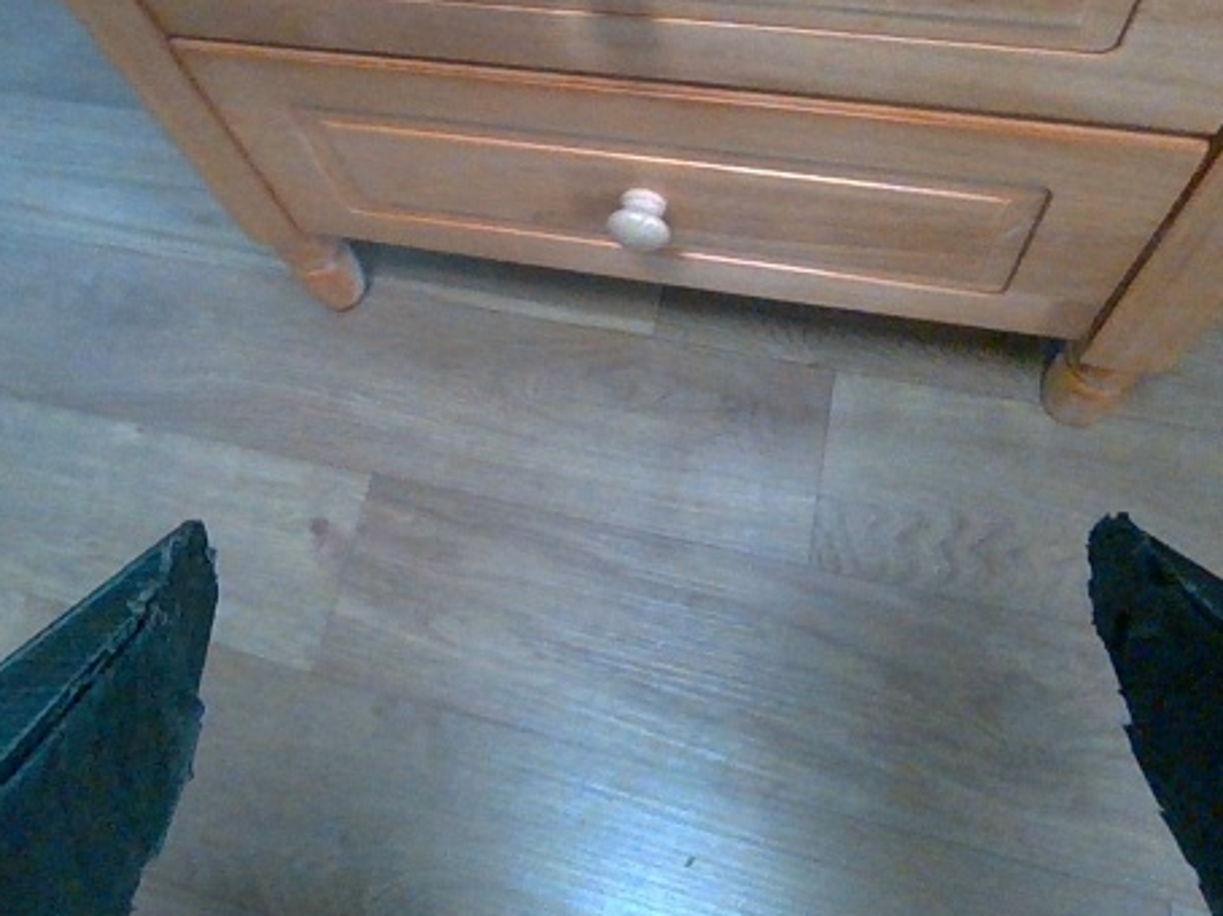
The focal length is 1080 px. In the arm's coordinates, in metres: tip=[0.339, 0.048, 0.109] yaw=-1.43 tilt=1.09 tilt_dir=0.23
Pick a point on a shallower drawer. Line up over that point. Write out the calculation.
Shallower drawer: pixel (680, 189)
Where the gripper would land: (735, 885)
Error right in the picture ≈ 0.003 m
Error up in the picture ≈ 0.229 m
Picture right, in the arm's axes = (cos(yaw), sin(yaw)) = (cos(-1.43), sin(-1.43)) = (0.140, -0.990)
Picture up, in the arm's axes = (-sin(yaw), cos(yaw)) = (0.990, 0.140)
Move = error right × picture right + error up × picture up = 0.003 × (0.140, -0.990) + 0.229 × (0.990, 0.140) = (0.227, 0.029) m
Target = tip + move = (0.339, 0.048) + (0.227, 0.029) = (0.566, 0.077) m
Distance to move = √(0.227² + 0.029²) = 0.229 m
Lined up already (within 0.02 m)? 0.229 ≥ 0.02, so no
